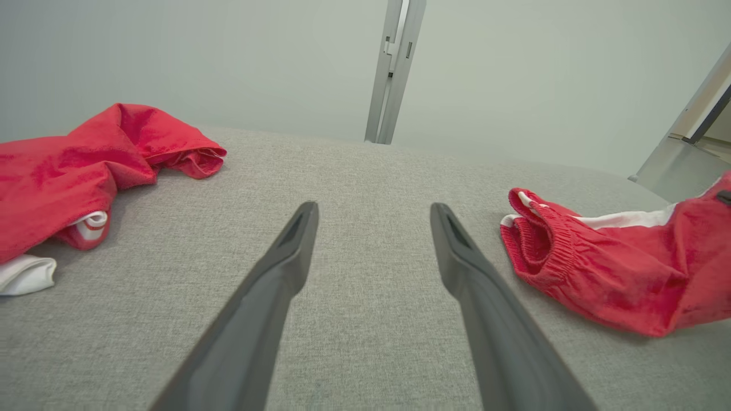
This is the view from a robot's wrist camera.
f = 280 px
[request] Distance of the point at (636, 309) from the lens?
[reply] 0.211 m.
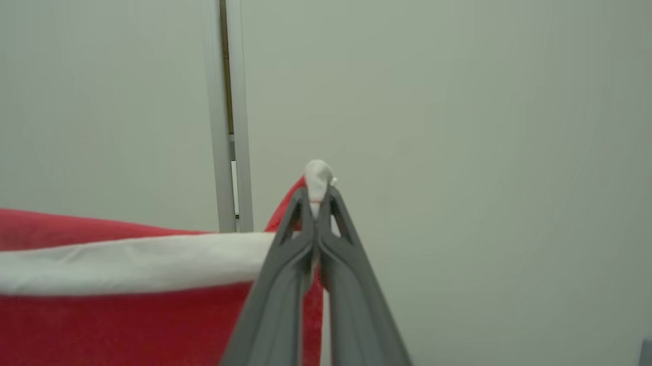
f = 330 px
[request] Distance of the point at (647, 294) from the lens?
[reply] 0.791 m.
